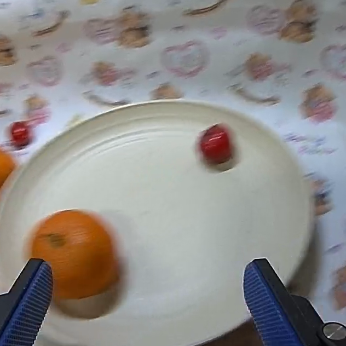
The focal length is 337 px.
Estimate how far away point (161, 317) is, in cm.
16.0
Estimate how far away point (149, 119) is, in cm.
27.0
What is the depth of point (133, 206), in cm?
21.9
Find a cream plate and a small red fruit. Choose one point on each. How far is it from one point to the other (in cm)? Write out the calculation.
Cream plate: at (202, 222), depth ≈ 20.1 cm
Small red fruit: at (215, 142), depth ≈ 22.4 cm
Difference in the image plane ≈ 5.2 cm
Depth difference = 22.4 - 20.1 = 2.3 cm
Total distance = √(difference in the image plane² + depth difference²) = √(5.2² + 2.3²) = 5.7 cm
